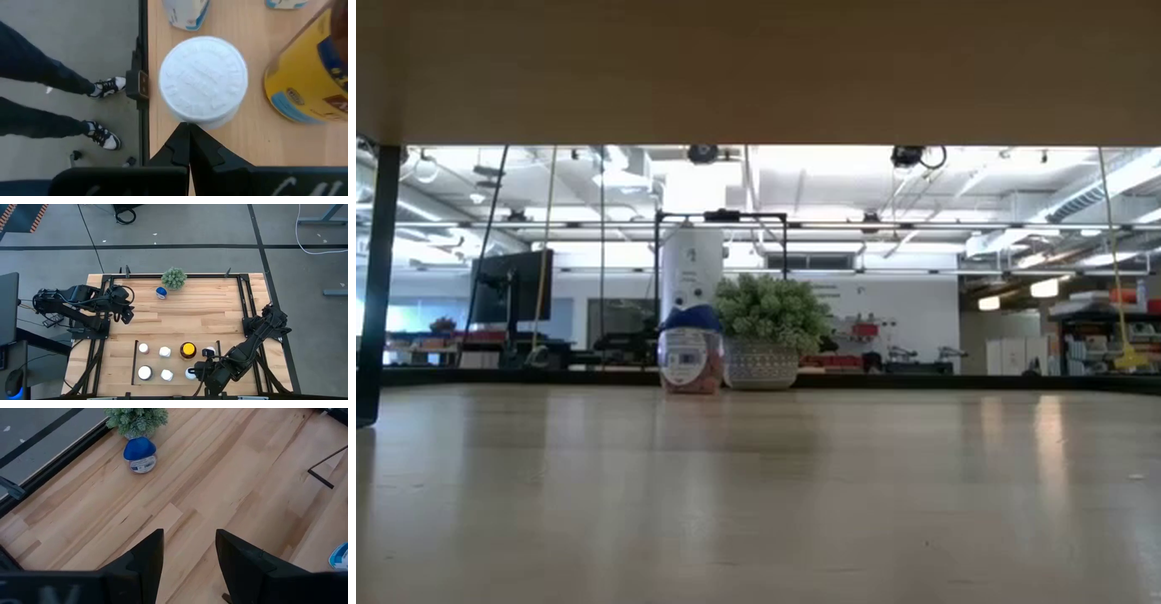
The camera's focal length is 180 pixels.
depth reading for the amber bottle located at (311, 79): 4 inches
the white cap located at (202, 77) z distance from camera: 3 inches
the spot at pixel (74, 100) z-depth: 47 inches
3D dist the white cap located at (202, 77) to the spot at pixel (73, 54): 57 inches
